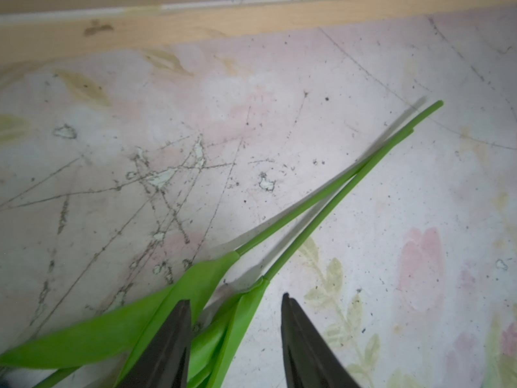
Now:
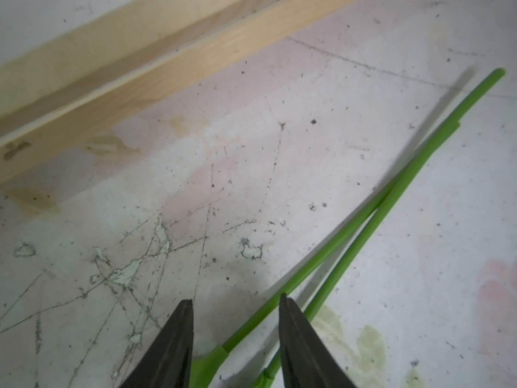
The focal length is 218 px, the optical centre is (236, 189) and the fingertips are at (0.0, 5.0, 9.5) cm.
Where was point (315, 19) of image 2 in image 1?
[343, 23]
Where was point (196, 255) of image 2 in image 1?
[223, 176]
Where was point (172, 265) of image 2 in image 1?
[203, 180]
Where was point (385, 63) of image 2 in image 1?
[378, 74]
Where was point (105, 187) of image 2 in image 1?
[157, 96]
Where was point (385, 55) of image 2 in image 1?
[379, 69]
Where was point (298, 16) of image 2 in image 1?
[337, 15]
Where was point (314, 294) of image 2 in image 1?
[305, 227]
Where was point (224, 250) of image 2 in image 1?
[246, 178]
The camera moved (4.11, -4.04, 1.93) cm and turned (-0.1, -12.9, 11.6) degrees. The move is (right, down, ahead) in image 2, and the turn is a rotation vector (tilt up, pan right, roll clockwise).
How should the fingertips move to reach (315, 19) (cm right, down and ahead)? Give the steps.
In image 1: (343, 23)
Lens distortion: small, but non-square pixels can throw off triangulation
Depth ≈ 10.9 cm
Right of the camera ≈ 4.0 cm
Down from the camera ≈ -8.0 cm
From the fingertips = (right, down, depth) - fingertips = (4.0, -8.0, 10.9) - (0.0, 5.0, 9.5) = (4.0, -13.0, 1.4) cm
Would closing now pinch that exact spot? no
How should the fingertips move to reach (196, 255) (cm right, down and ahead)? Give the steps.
In image 1: (223, 176)
Lens distortion: small
Without the rotation = (223, 176) rotated by (0.1, 12.9, -11.6) degrees = (270, 173)
Shift in y = 173 - 255 = -82 px
Pixels from centre = 173 - 189 = -16 px
Depth = (focal length * move down - pixels from centre * move ahead) / shift = (218 * (-4.04) - (-16) * 1.93) / (-82) = (-880.72 - (-30.88)) / (-82) = -849.84 / (-82) = 10.4 cm
Right of the camera ≈ -1.9 cm
Down from the camera ≈ 2.9 cm
From the fingertips = (right, down, depth) - fingertips = (-1.9, 2.9, 10.4) - (0.0, 5.0, 9.5) = (-1.9, -2.1, 0.9) cm
Would closing now pinch that exact spot? no
